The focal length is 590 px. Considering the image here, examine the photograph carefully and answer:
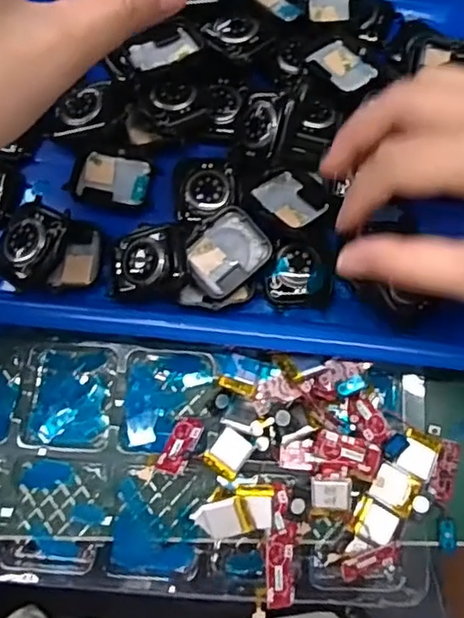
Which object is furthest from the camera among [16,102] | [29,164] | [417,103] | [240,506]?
[29,164]

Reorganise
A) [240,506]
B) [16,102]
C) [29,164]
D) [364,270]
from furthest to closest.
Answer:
[29,164] → [240,506] → [364,270] → [16,102]

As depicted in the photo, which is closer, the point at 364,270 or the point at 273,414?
the point at 364,270

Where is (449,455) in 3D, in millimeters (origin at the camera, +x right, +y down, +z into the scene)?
(111, 73, 305)

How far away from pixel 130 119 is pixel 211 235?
8.2cm

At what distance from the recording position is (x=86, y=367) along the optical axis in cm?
31.7

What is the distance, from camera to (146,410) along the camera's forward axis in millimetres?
309

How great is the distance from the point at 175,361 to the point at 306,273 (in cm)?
8.3

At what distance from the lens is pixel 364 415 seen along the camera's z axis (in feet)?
0.994

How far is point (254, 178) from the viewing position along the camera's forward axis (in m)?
0.299

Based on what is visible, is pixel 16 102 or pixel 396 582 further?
pixel 396 582

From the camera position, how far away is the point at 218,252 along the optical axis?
0.998ft

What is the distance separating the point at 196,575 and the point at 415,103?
236mm

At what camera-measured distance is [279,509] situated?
0.295 metres

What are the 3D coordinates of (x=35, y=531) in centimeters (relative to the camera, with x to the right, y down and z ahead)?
(-9.7, 10.8, 30.4)

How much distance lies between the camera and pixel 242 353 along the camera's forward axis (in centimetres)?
31.0

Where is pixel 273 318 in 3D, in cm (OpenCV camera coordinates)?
(2.2, 0.4, 30.7)

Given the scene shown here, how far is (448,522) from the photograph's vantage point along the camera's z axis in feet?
1.000

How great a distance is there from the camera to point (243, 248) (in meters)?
0.302

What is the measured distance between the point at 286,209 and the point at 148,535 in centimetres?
17.7

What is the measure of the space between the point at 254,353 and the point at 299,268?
0.165ft

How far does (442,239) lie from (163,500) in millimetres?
186
